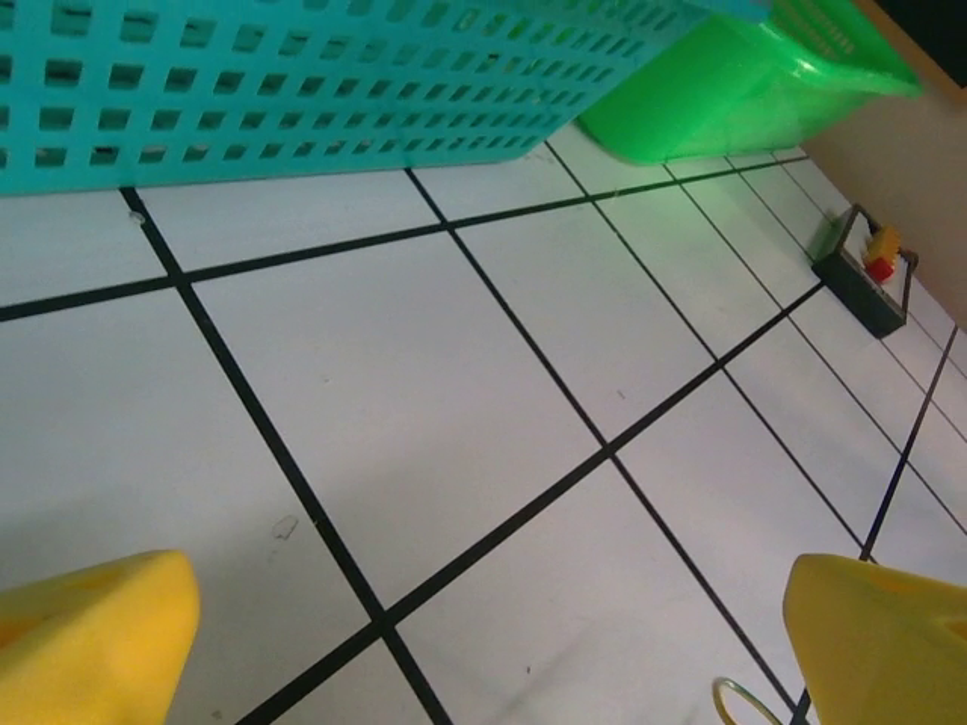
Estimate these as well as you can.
If this picture were projected onto a screen, which side would the light blue basket @ column 126, row 91 be on for the audience in front: left or right? Return JSON. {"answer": "left"}
Would a gripper starting at the right edge of the image have more or less risk of hitting the light blue basket @ column 126, row 91 than one at the left edge? Return JSON. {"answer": "less"}
